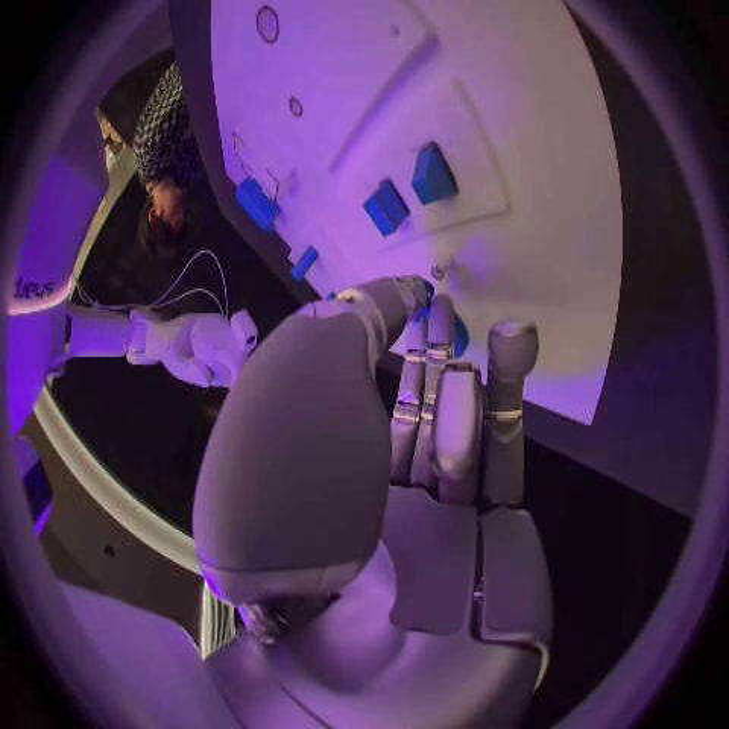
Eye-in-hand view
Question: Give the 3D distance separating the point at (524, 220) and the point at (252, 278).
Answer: 72.6 centimetres.

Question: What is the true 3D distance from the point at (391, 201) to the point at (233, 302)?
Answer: 66.9 centimetres.

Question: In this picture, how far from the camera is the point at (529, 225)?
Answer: 7.0 centimetres.

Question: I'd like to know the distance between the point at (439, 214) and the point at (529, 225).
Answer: 4.8 centimetres.

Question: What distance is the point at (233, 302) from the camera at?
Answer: 58.7 centimetres.

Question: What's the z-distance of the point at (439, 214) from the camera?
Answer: 9.9 centimetres.

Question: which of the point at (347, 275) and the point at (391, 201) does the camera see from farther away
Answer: The point at (347, 275).

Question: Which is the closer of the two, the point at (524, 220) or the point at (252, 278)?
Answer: The point at (524, 220).

